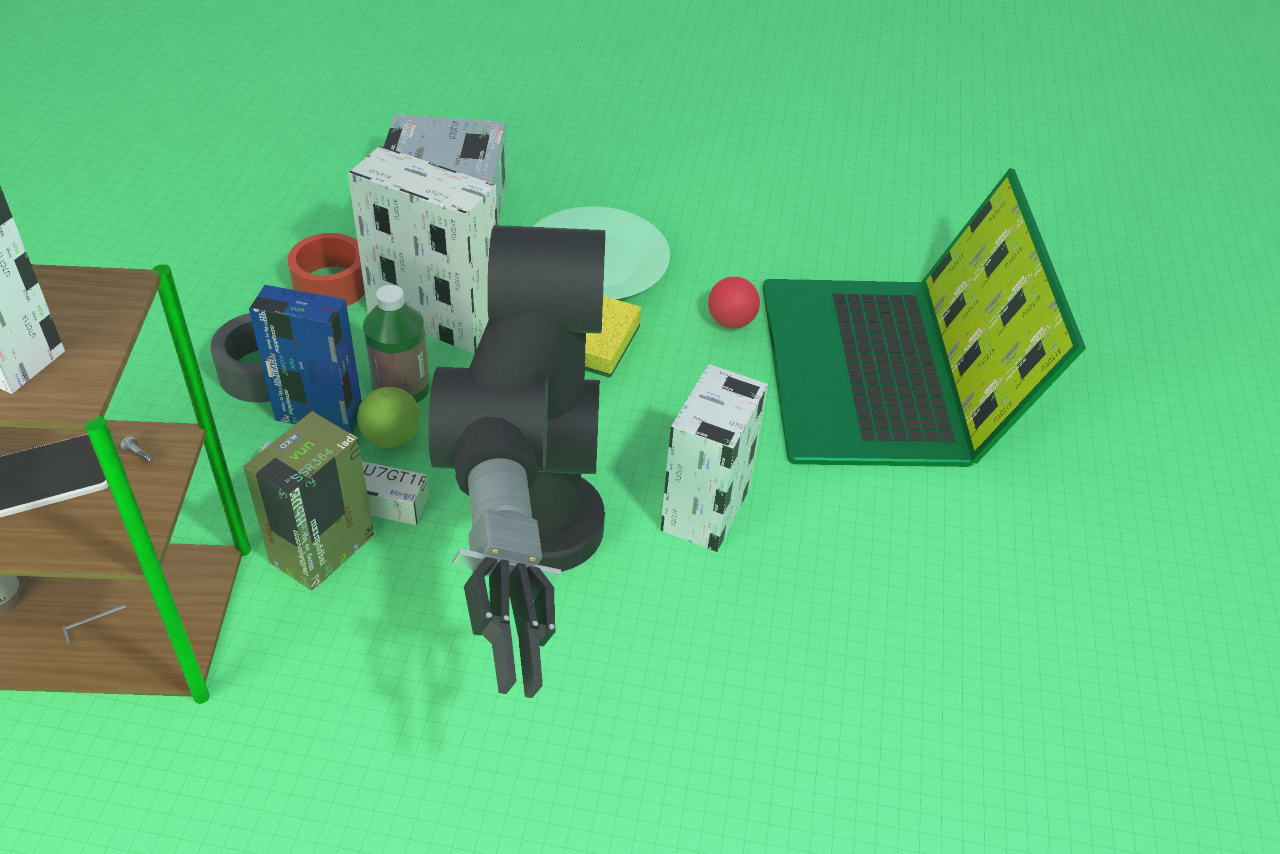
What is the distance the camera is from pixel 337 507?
1.25m

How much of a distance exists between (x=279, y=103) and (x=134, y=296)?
0.98 metres

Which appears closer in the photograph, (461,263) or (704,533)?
(704,533)

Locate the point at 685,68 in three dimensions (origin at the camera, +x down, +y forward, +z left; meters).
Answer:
(-0.587, 2.033, -0.075)

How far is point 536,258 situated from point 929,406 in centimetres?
61.1

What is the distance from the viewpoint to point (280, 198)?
1740mm

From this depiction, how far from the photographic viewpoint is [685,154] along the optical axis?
1.86 meters

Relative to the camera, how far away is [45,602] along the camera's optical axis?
4.109 feet

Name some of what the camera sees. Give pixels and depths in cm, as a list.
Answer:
- box [310,499]: 120.7 cm

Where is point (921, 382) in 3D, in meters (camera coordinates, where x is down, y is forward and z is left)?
(-0.055, 1.531, -0.347)

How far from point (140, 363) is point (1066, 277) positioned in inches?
47.86

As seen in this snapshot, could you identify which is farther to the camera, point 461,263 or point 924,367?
point 924,367

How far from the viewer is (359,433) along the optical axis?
1.44 metres

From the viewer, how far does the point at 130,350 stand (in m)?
0.98

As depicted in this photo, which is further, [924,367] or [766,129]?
[766,129]

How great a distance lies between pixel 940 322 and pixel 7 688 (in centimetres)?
113.7

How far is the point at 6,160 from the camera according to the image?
5.802 feet

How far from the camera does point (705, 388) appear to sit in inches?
50.49
